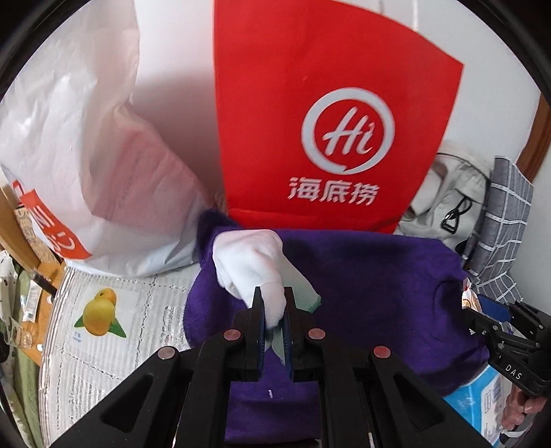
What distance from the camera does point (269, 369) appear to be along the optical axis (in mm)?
170

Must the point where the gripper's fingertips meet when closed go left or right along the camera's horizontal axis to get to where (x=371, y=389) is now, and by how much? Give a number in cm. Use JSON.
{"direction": "right", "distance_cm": 3.3}

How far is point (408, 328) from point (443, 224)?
16.3 cm

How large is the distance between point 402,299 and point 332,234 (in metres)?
0.124

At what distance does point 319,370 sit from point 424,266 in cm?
27.4

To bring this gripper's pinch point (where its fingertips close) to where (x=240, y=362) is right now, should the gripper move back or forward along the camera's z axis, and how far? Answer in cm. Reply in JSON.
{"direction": "back", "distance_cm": 6.5}

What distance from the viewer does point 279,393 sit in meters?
0.157

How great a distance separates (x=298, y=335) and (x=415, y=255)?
0.876 feet

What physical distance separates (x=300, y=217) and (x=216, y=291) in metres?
0.121

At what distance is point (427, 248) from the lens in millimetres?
249

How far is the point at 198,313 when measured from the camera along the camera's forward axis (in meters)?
0.170

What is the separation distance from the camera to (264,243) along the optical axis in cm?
13.6

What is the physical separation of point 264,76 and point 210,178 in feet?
0.442

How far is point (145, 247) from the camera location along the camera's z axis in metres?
0.179

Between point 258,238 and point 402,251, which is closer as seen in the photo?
point 258,238

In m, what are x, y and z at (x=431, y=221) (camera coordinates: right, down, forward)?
(0.236, -0.027, 0.249)

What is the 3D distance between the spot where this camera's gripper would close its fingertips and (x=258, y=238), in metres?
0.037

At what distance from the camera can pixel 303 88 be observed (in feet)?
0.422

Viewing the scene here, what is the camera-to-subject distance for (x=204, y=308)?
17.6cm

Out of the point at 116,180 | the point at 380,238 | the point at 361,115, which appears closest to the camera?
the point at 116,180

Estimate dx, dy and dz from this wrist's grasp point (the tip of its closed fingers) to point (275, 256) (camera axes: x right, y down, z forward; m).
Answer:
(0.002, -0.024, 0.001)

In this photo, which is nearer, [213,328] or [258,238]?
[258,238]

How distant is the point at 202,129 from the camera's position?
0.760 ft

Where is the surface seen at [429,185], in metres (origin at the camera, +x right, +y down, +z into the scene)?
(0.220, -0.075, 0.229)

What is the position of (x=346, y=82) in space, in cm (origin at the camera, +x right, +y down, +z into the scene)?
(5.7, -11.9, 12.1)

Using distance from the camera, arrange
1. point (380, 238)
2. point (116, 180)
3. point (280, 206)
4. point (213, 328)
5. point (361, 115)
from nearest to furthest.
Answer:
point (116, 180) < point (361, 115) < point (213, 328) < point (280, 206) < point (380, 238)
